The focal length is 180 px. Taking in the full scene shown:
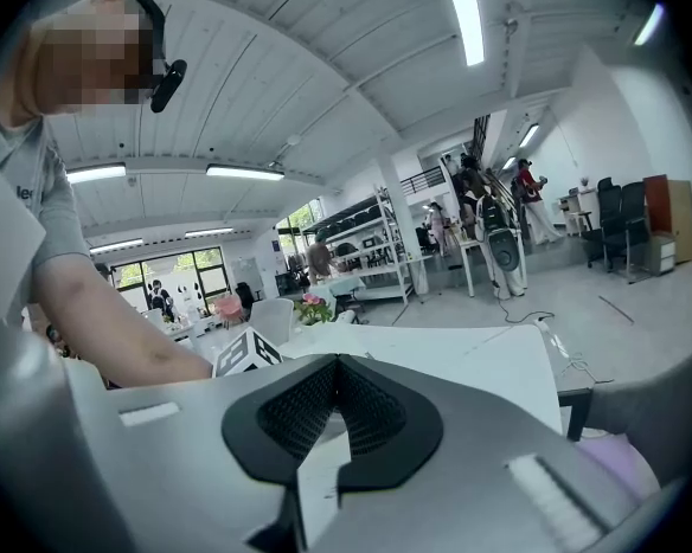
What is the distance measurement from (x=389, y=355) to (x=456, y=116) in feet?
11.827

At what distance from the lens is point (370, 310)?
3003 millimetres

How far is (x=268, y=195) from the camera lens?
377.6 centimetres

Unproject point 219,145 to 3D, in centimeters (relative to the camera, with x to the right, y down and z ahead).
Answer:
(-167.6, -173.3, 172.2)

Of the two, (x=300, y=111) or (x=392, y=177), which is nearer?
(x=300, y=111)

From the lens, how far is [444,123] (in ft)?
7.048

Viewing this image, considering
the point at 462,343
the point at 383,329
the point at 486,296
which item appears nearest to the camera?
the point at 462,343

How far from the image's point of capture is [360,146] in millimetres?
2806

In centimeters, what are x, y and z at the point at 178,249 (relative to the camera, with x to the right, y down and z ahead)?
(-475.2, -71.7, 391.0)

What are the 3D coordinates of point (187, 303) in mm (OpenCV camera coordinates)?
(-4456, 828, 4054)

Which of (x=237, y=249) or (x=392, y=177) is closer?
(x=392, y=177)

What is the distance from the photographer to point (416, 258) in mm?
2736

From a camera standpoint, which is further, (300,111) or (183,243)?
(183,243)

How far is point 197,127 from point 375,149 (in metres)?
2.866

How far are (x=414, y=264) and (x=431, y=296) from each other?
0.637 metres

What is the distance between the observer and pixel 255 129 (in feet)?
5.649

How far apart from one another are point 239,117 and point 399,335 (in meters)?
2.601

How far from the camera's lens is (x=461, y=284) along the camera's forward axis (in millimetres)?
2778

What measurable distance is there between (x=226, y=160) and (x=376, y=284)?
3643 millimetres

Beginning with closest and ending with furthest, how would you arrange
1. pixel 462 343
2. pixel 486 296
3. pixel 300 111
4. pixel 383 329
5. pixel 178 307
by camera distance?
1. pixel 462 343
2. pixel 383 329
3. pixel 300 111
4. pixel 486 296
5. pixel 178 307

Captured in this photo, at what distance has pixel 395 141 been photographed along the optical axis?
2.664 metres

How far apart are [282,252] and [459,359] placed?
215.92 inches

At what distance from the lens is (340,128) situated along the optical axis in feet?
7.213
